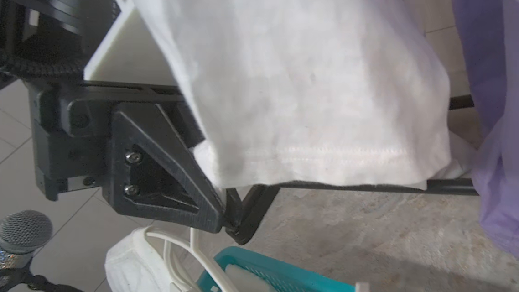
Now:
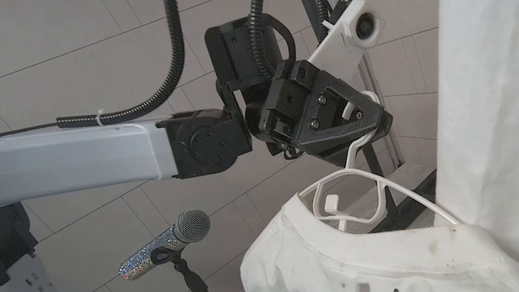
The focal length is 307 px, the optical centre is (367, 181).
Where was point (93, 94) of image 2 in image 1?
out of view
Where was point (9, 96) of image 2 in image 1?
out of view
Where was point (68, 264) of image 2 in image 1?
out of view
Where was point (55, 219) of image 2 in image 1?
out of view
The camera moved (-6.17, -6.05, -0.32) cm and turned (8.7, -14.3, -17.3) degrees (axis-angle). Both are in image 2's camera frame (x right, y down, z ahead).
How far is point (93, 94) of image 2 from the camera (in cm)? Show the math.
Match in image 1: out of view, so can't triangulate
Depth ≈ 60.3 cm
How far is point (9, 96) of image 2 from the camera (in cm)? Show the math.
Match in image 1: out of view, so can't triangulate
Depth ≈ 54.4 cm
